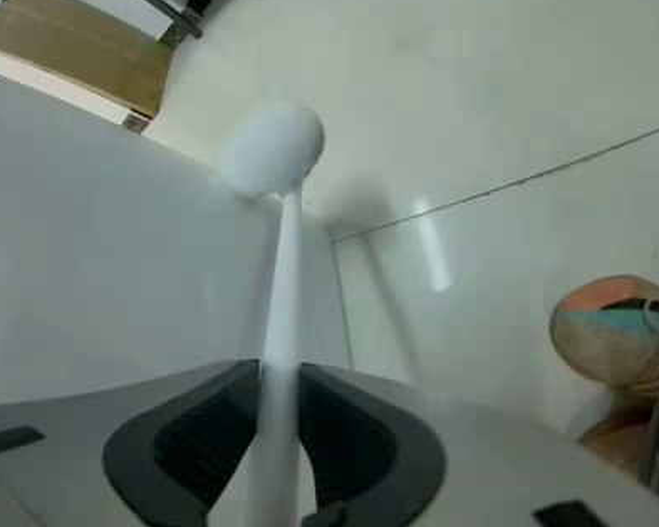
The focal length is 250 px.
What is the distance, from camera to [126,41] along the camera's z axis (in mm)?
807

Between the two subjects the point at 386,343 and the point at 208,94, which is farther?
the point at 208,94

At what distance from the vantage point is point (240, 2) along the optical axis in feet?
2.520

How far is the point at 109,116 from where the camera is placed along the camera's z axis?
2.843 feet

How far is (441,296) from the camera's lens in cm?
32.1

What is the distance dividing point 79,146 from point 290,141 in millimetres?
164

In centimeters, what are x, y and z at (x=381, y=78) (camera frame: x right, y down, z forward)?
(10.7, -33.3, 39.5)

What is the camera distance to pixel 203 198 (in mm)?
212

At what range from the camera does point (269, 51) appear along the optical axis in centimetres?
57.5

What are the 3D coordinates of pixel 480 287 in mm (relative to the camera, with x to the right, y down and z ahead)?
(186, 32, 300)

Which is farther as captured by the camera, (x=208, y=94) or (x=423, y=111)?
(x=208, y=94)

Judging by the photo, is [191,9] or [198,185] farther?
[191,9]

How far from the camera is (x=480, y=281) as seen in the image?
30.1 centimetres

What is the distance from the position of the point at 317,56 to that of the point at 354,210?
16.13 inches

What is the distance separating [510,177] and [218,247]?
1.182 feet

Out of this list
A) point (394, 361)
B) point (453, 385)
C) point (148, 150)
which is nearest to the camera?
point (148, 150)

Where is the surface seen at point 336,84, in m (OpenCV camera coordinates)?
(0.025, -0.359, 0.443)

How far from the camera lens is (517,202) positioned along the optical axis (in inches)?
11.24

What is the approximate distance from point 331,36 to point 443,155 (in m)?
0.429

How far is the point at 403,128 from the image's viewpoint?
0.369 m

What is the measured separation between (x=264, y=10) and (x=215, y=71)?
0.980 ft

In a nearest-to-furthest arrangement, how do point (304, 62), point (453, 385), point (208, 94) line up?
1. point (453, 385)
2. point (304, 62)
3. point (208, 94)

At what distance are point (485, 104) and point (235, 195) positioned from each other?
373 mm
